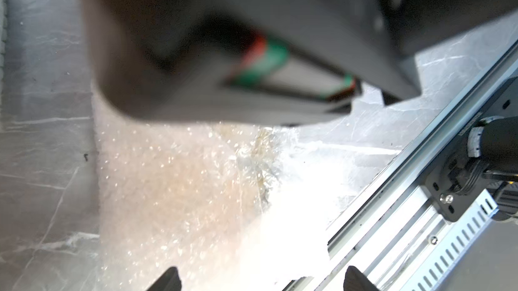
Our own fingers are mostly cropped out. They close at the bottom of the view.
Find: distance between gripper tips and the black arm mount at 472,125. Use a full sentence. The distance from the fingertips to the black arm mount at 472,125 is 32.6 cm.
